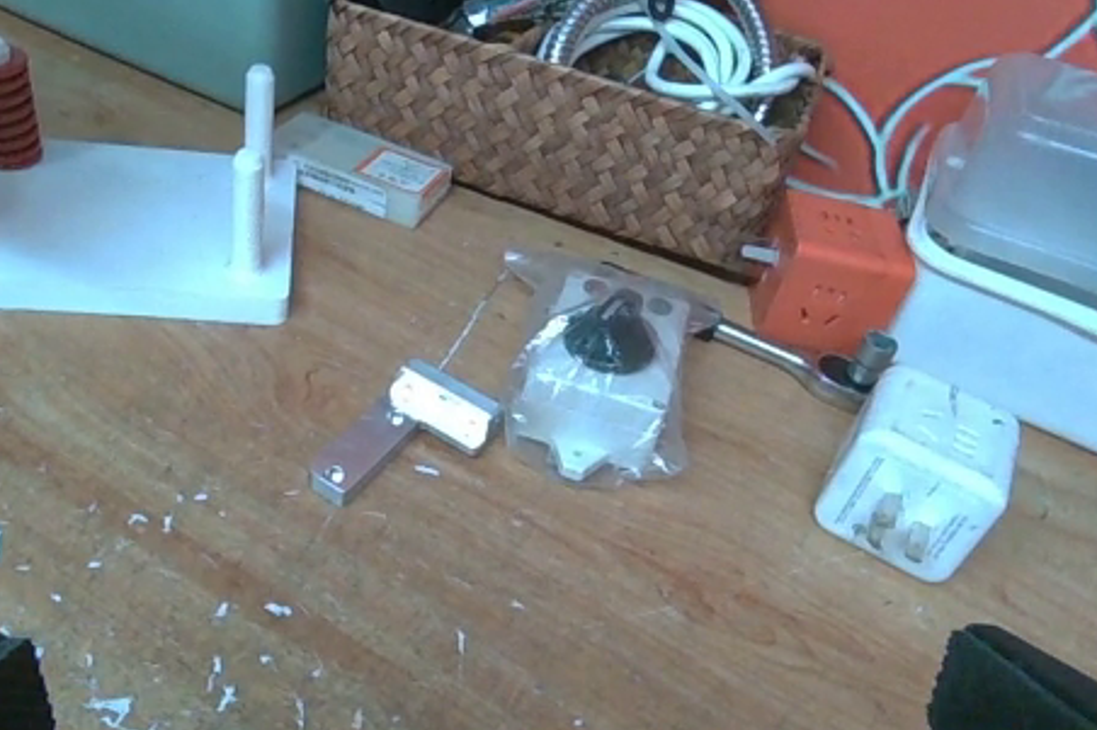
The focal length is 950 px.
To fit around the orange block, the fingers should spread 0.061m.
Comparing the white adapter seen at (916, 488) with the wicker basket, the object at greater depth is the wicker basket.
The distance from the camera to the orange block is 0.451m.
